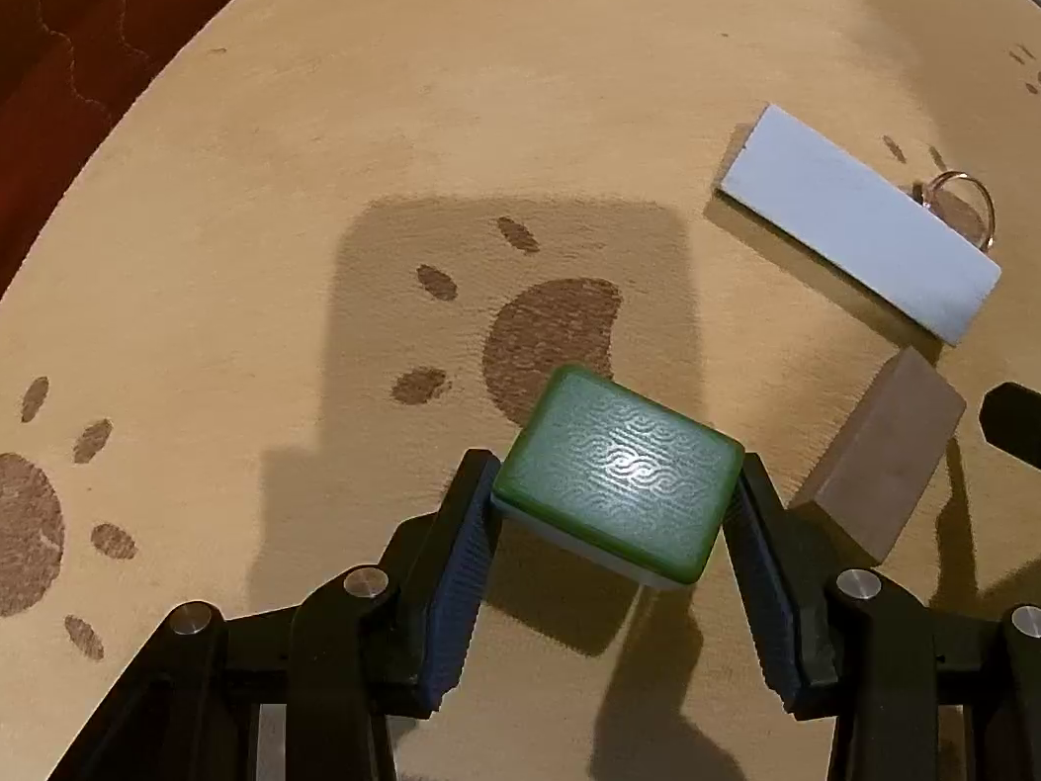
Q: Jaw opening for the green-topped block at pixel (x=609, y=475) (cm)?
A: 3.8 cm
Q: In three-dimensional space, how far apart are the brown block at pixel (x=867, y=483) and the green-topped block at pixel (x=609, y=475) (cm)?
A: 7.5 cm
